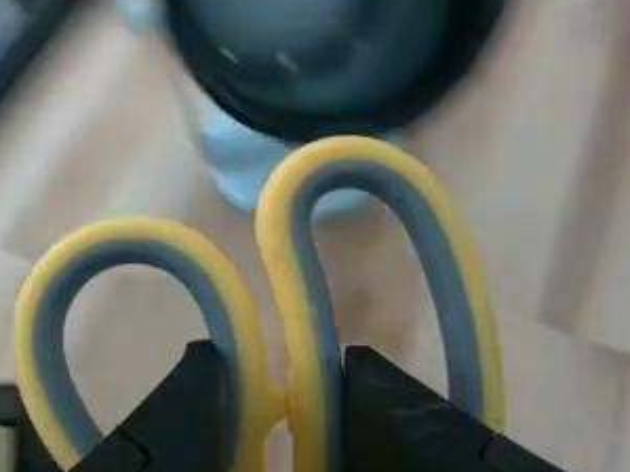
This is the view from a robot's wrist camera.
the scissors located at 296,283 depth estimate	4.0 in
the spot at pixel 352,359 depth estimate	4.0 in
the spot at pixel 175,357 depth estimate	11.9 in
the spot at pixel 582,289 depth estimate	12.4 in
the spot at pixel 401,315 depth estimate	12.3 in
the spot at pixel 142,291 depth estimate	12.5 in
